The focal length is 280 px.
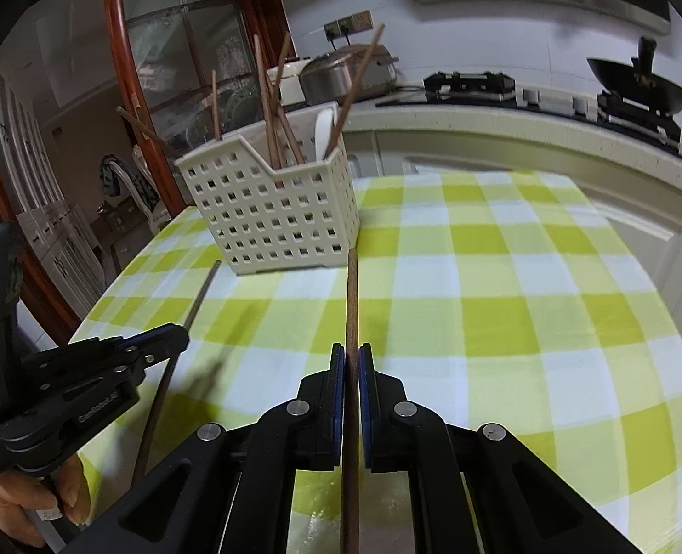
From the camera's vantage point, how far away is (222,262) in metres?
0.355

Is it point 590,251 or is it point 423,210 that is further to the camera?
point 423,210

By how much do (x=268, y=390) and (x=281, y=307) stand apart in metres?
0.087

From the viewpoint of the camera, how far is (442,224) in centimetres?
30.5

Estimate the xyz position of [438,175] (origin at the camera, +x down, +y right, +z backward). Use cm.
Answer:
(-16.2, 15.4, -41.4)

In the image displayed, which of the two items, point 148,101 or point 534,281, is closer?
point 534,281

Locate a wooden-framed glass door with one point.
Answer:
(124, 73)

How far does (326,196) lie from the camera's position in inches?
9.12

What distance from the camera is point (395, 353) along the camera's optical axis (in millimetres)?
193

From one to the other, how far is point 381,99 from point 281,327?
0.797m

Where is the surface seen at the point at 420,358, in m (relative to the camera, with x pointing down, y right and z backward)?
(0.056, 0.054, -0.185)

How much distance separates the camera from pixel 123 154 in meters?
3.805

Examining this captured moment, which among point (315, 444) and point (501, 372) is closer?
point (315, 444)

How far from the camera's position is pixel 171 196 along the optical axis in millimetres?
1045

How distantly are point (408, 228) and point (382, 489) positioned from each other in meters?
0.263

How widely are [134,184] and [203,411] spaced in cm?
230.5

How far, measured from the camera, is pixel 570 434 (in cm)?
10.8

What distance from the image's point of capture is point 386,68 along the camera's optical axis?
77.3 cm
